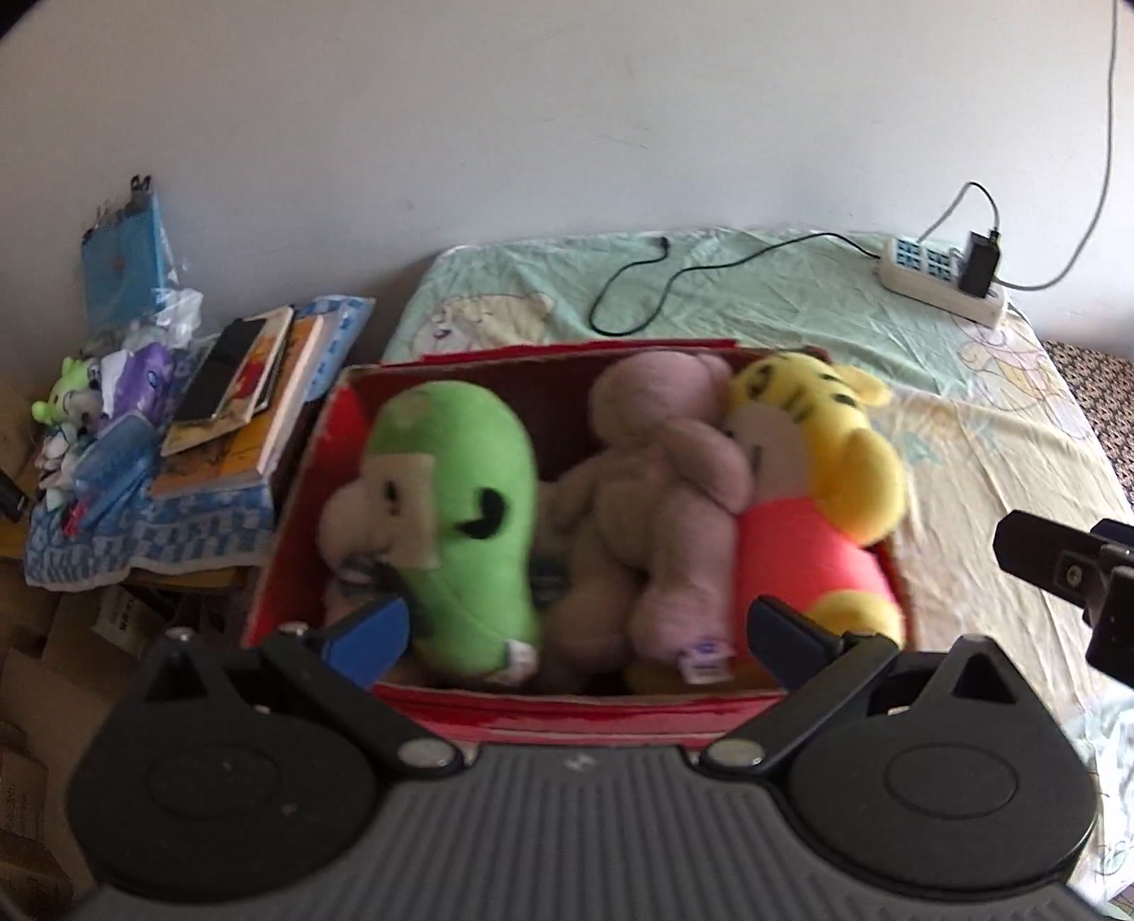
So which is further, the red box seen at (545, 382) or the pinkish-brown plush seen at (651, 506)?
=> The red box.
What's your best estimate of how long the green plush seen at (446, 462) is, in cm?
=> 12.0 centimetres.
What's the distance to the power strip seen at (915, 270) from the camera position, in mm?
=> 494 millimetres.
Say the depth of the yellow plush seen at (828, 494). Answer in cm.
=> 20.3 centimetres.
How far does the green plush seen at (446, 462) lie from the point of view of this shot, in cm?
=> 19.6 centimetres.
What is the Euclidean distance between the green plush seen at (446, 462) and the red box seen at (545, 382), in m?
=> 0.123 metres.
